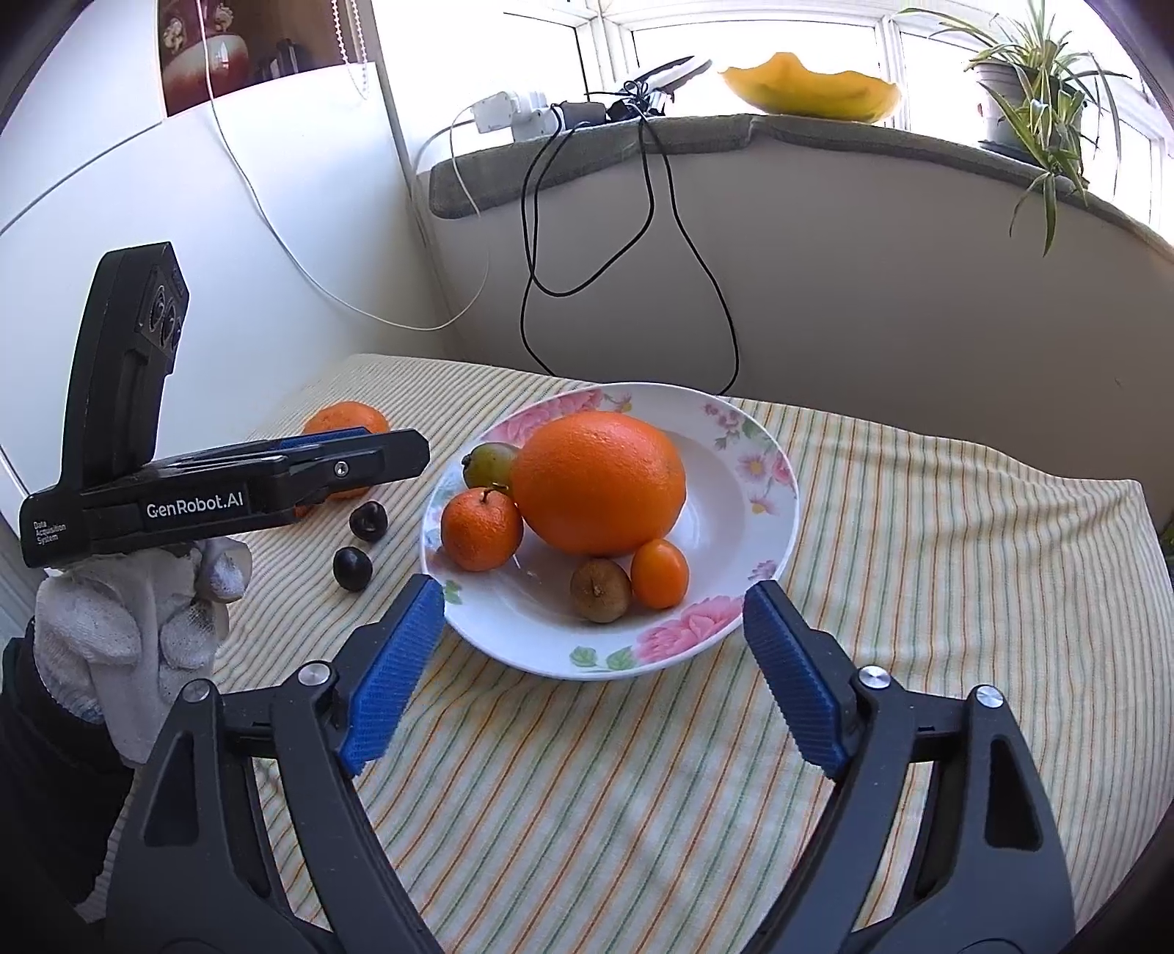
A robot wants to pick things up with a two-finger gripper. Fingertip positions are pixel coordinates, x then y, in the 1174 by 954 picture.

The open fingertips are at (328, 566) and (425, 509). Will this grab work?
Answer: No

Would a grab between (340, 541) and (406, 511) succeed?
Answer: Yes

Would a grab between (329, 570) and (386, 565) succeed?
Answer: Yes

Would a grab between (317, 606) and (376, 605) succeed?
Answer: No

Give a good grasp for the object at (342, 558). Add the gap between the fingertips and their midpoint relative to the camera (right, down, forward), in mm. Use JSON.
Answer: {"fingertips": [[327, 598], [382, 547]], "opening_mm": 45, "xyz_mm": [-130, 60, 221]}

